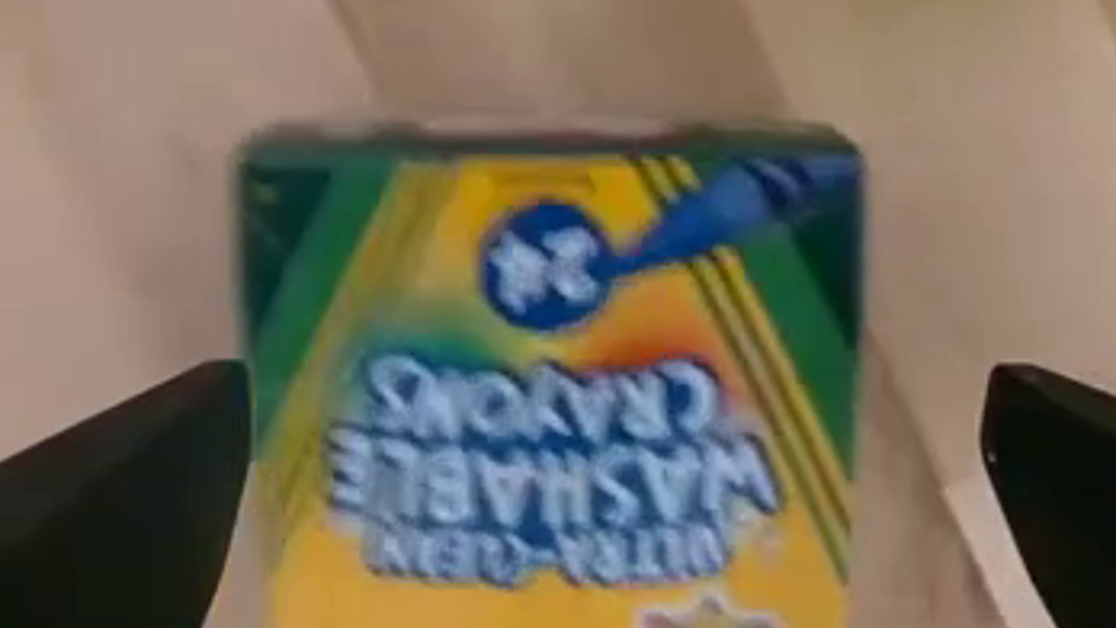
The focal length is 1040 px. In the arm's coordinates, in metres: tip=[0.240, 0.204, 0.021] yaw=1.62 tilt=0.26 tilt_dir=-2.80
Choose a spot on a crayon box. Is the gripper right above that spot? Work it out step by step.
Crayon box: at (546, 443)
Where the gripper would land: (627, 373)
Offset right in the picture: about -0.008 m
Offset up in the picture: about -0.009 m
Picture right, in the arm's axes = (cos(yaw), sin(yaw)) = (cos(1.62), sin(1.62)) = (-0.049, 0.999)
Picture up, in the arm's axes = (-sin(yaw), cos(yaw)) = (-0.999, -0.049)
Move = offset right * picture right + offset up * picture up = -0.008 * (-0.049, 0.999) + (-0.009) * (-0.999, -0.049) = (0.009, -0.008) m
New position = tip + move = (0.240, 0.204) + (0.009, -0.008) = (0.249, 0.196) m
Distance to move = sqrt(0.009^2 + (-0.008)^2) = 0.012 m
Lined up (within 0.02 m)? 0.012 < 0.02, so yes
